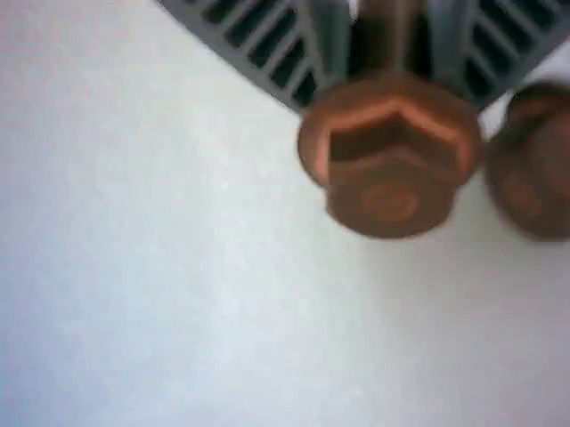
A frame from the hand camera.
Operator: Find the depth of the spot at (126, 127). Give it in mm. Number only.
Robot: 150
Operator: How do the spot at (447, 229) and the spot at (4, 324) compare, which is closer to the camera?
Robot: spot at (447, 229)
Operator: depth of the spot at (253, 94)
Give it in mm. Number only.
Robot: 144
Operator: Please compute the straight-line distance between the spot at (126, 127) and the spot at (54, 52). Give it in mm. Number only.
Robot: 33
Operator: The spot at (568, 246) — depth (mm)? Number only.
Robot: 171
Operator: between the spot at (121, 227) and the spot at (54, 52) which is further from camera
Robot: spot at (121, 227)
